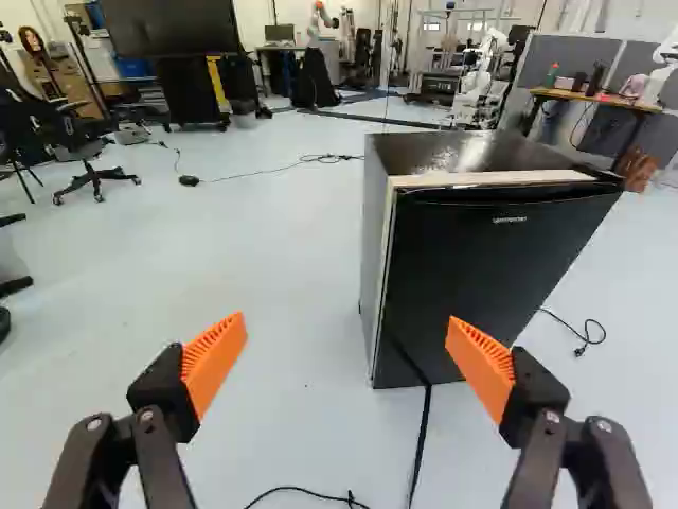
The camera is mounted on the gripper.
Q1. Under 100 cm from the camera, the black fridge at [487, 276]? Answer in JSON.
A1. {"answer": true}

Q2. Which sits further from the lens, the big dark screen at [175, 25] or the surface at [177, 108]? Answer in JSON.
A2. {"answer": "surface at [177, 108]"}

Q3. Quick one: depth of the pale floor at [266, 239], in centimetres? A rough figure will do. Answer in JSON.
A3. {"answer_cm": 174}

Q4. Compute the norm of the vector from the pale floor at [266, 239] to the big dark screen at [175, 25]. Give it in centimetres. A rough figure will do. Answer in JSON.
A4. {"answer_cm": 318}

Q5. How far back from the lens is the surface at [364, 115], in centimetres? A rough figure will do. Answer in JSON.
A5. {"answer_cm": 505}

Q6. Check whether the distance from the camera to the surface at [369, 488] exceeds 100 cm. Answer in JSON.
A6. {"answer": false}

